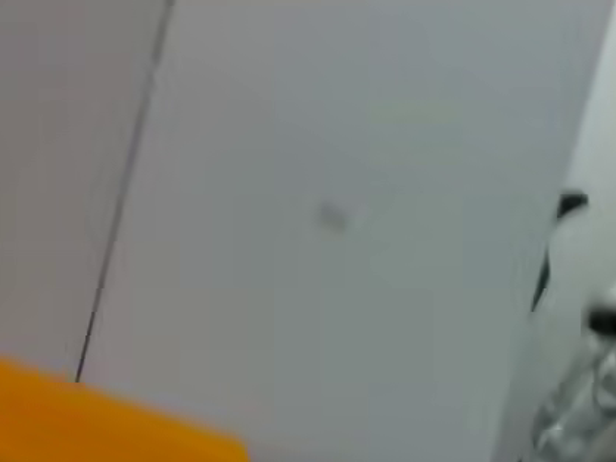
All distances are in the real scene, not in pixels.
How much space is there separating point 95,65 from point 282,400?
1.115 feet

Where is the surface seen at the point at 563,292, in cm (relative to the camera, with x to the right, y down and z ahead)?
(69.5, 16.6, 240.7)

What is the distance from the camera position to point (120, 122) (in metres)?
0.809

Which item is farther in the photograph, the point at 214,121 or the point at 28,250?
the point at 214,121

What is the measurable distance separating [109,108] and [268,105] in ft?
0.458

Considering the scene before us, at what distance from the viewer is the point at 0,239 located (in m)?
0.713

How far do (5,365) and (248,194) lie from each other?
1.046 ft

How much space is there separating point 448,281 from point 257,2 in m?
0.308

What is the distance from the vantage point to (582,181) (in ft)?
7.775

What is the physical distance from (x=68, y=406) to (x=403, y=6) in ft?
1.546

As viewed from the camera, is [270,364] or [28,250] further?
[270,364]

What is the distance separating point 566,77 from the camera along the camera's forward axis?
31.77 inches

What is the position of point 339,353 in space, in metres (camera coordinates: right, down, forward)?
(0.029, 0.114, 0.826)

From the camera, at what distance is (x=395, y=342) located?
2.694ft

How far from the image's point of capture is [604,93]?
7.724 feet

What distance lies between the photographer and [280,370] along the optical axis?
0.830 metres

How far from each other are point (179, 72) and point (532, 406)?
1847mm

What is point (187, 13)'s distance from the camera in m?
0.832

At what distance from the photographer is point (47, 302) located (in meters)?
0.762

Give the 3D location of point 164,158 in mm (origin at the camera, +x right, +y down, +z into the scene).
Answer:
(-131, -67, 837)

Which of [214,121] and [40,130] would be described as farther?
[214,121]
